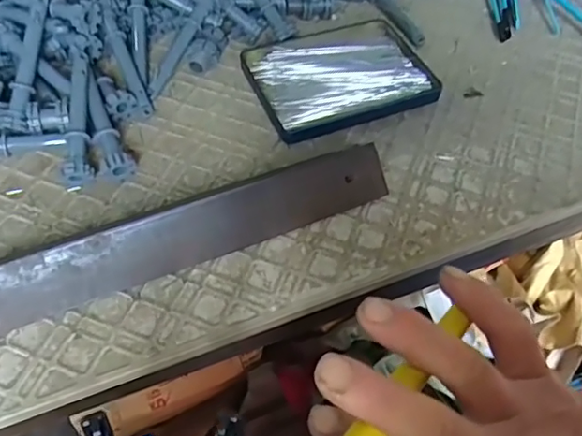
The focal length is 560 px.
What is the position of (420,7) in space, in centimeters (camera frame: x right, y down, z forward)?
(11.3, -18.3, 48.8)

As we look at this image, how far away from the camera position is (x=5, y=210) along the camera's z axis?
34.4 centimetres

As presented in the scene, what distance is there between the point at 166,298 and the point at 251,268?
0.171ft

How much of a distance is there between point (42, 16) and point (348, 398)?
33.0 cm

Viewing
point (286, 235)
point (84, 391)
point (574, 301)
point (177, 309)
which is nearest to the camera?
point (84, 391)

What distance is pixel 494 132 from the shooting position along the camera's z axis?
1.332ft

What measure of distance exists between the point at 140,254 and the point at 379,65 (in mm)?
238

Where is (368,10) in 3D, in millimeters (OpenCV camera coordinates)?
(67, -178, 479)

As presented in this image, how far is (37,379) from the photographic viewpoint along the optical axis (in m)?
0.286

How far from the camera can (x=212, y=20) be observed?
428 mm

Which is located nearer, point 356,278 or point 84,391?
point 84,391

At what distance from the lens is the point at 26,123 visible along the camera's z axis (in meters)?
0.365

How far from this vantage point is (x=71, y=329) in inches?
11.91

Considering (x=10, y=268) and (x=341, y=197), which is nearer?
(x=10, y=268)

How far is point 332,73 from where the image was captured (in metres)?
0.432

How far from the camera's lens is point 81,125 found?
0.362m

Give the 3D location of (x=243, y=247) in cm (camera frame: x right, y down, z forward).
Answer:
(-2.9, 1.8, 33.8)

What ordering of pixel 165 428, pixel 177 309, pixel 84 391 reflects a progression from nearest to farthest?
1. pixel 84 391
2. pixel 177 309
3. pixel 165 428

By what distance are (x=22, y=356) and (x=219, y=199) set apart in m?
0.134

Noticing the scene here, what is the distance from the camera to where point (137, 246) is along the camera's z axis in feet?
1.037

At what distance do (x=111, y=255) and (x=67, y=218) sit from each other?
5.4 centimetres

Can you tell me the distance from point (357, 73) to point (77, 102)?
0.205 metres
